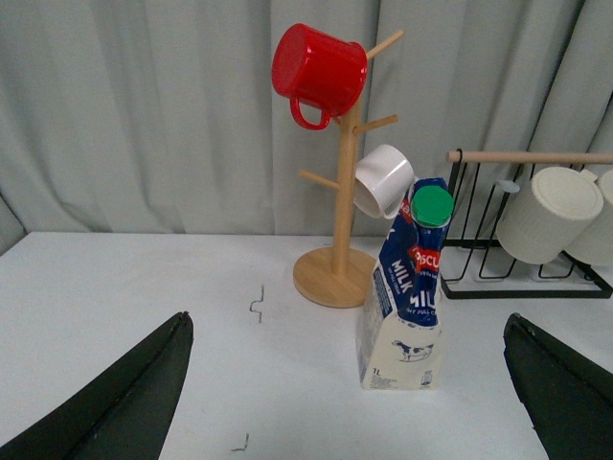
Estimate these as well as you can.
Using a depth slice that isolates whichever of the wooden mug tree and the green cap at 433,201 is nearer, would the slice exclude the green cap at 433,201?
no
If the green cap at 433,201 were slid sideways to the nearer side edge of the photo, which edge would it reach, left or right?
right
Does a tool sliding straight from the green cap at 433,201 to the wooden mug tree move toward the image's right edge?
no
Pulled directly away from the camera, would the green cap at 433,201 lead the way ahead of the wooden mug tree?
no
